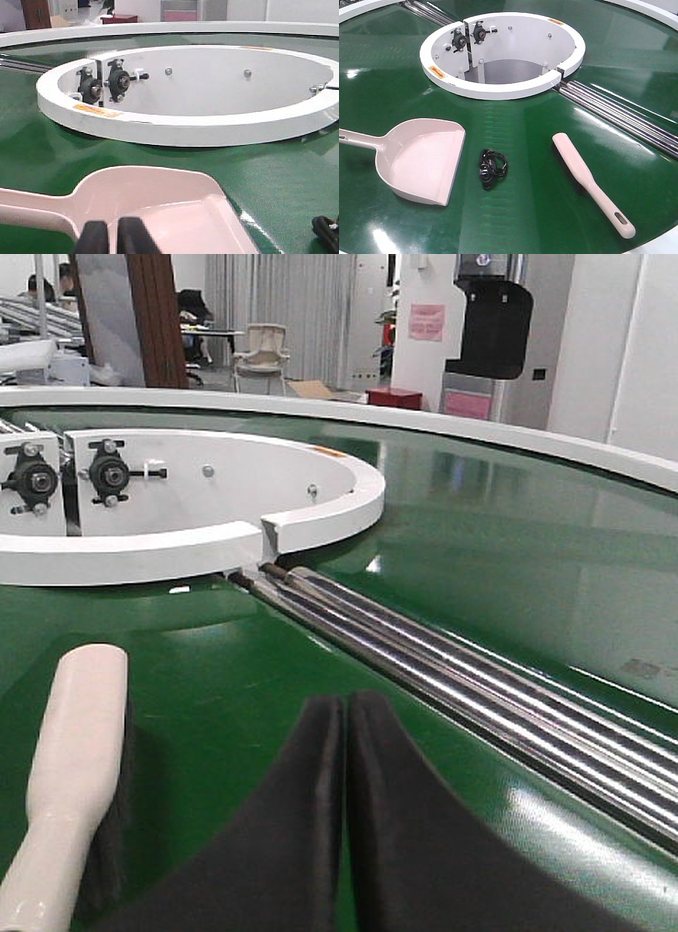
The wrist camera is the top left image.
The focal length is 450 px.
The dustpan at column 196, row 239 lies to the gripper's right.
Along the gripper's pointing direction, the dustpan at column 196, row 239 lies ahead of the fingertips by 25.3 centimetres.
